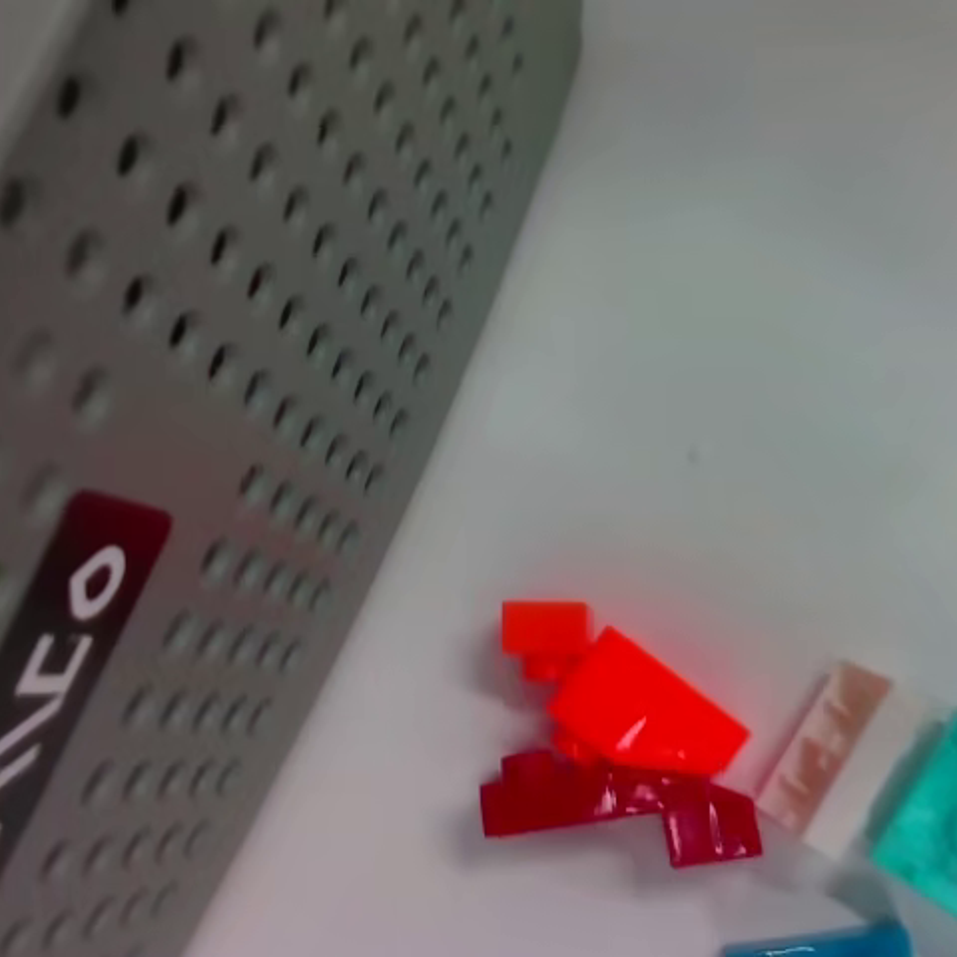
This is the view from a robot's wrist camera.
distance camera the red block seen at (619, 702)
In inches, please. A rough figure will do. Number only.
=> 8
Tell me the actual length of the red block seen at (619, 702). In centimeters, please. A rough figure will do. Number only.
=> 3
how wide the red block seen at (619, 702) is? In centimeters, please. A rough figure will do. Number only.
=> 2
